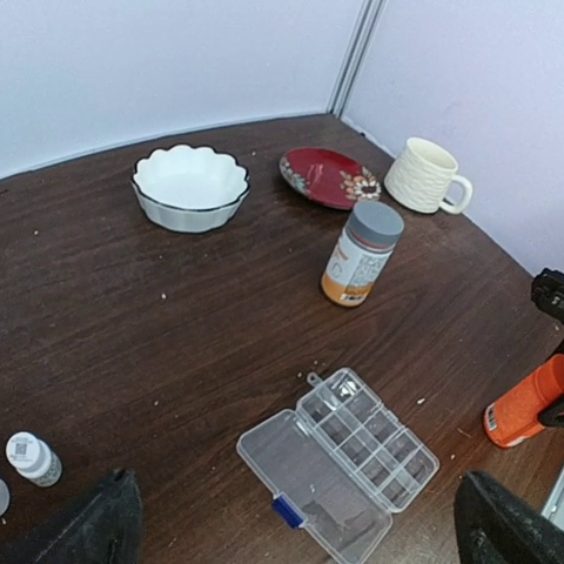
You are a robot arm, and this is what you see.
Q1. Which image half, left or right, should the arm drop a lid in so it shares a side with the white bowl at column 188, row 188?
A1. left

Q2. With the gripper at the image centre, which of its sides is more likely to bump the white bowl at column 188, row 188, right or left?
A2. left

